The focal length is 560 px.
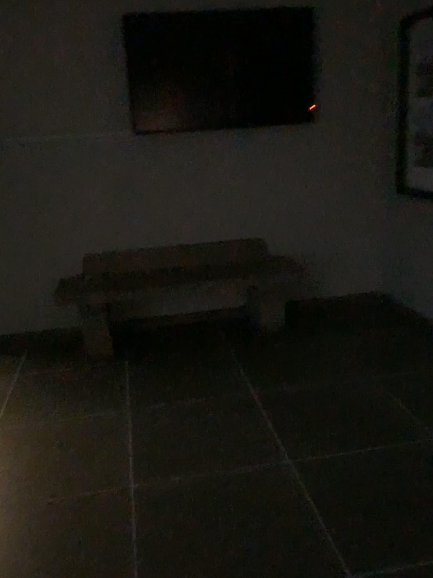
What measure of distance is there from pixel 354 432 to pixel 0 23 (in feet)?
10.6

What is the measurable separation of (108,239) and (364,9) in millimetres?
2384

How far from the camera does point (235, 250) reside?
4.02 m

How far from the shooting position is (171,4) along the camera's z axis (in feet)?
12.1

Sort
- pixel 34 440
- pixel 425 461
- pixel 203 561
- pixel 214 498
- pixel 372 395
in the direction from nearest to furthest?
pixel 203 561 < pixel 214 498 < pixel 425 461 < pixel 34 440 < pixel 372 395

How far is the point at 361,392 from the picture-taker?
9.82ft

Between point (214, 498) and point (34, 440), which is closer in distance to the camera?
point (214, 498)

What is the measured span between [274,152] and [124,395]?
206cm

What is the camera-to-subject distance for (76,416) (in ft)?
9.69

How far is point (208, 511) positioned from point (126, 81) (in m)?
2.81

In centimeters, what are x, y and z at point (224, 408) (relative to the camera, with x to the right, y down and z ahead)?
(4, 63, 293)

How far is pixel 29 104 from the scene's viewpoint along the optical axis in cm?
373

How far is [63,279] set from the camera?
4.05 m

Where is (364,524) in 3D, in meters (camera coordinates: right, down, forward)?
(0.54, 0.85, 2.01)

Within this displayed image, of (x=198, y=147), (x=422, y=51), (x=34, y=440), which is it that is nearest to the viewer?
(x=34, y=440)

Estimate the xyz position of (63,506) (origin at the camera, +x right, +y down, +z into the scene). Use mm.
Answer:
(-615, 874, 2232)

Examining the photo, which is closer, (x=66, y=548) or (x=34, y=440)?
(x=66, y=548)

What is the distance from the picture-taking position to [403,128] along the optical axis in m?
3.87

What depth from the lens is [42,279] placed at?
406 cm

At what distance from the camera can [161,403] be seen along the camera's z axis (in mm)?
3032

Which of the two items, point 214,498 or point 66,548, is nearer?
point 66,548

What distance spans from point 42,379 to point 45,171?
1435 mm

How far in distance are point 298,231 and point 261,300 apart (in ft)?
2.28
